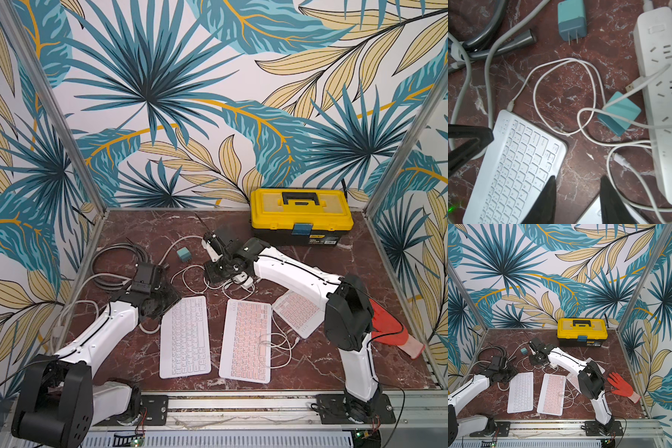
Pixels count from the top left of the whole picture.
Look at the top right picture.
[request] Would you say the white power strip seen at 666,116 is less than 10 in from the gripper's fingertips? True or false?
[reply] True
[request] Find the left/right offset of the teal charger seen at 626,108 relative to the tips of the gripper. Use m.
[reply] Right: 0.063 m
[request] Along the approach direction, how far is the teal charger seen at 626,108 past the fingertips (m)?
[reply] ~0.087 m
